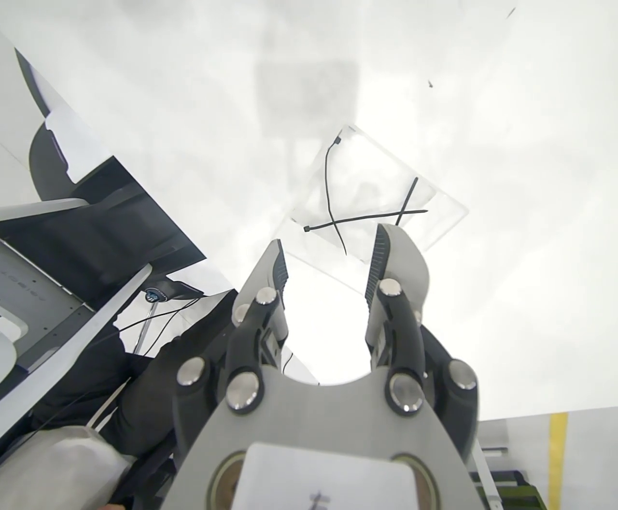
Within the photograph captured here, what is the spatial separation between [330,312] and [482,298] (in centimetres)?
15.2

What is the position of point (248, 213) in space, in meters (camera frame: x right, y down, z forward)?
(-0.069, -0.022, 0.189)

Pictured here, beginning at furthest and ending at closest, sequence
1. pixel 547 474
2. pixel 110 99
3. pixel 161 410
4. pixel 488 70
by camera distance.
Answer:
pixel 547 474 → pixel 161 410 → pixel 110 99 → pixel 488 70

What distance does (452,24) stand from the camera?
0.396ft

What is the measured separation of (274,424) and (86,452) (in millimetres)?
963

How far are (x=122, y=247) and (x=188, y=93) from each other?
1.780ft

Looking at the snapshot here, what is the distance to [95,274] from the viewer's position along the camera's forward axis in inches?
18.95

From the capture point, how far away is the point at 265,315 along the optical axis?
7.9 centimetres

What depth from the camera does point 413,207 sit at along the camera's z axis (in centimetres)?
17.3

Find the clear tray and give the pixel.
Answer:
(447, 204)

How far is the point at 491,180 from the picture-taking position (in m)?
0.157

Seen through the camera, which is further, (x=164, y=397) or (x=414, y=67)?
(x=164, y=397)

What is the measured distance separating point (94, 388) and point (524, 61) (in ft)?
3.669

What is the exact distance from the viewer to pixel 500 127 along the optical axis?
0.464 ft

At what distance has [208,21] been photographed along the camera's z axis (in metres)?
0.130

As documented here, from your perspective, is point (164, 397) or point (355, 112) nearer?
point (355, 112)

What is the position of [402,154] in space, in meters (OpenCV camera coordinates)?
(0.054, -0.061, 0.155)

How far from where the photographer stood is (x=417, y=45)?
12.6 cm
